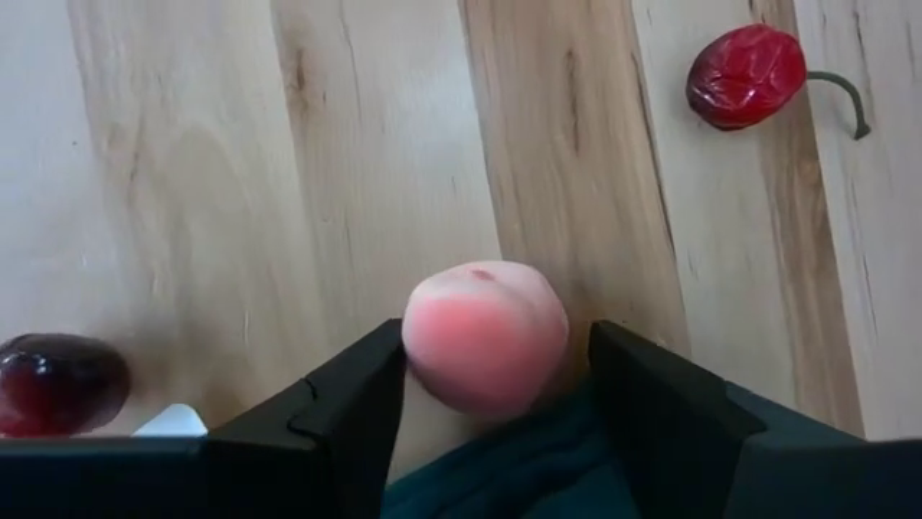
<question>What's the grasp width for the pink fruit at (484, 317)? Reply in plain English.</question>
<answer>I'd estimate 34 millimeters.</answer>
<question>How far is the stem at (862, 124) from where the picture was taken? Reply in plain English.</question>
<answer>Around 121 millimeters.</answer>
